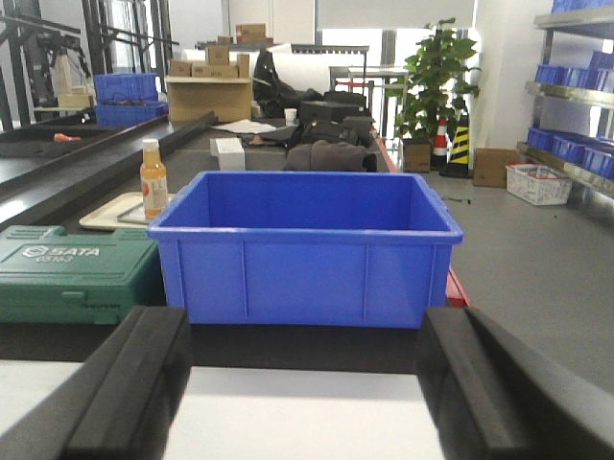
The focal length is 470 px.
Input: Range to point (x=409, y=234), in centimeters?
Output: 69.4 centimeters
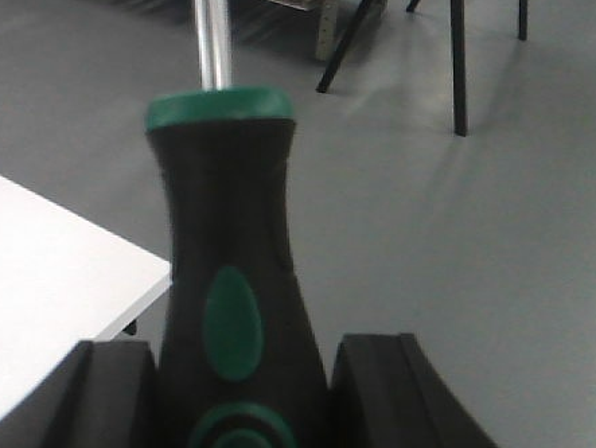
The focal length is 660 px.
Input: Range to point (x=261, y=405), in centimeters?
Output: 9.7 centimeters
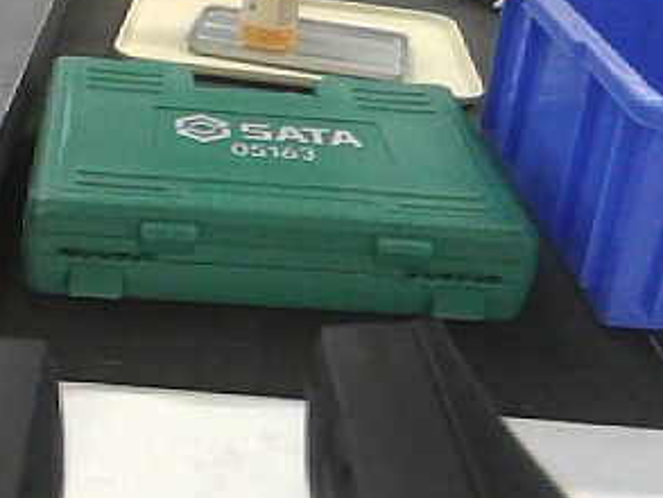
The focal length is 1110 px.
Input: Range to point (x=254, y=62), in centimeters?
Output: 115.1 centimeters
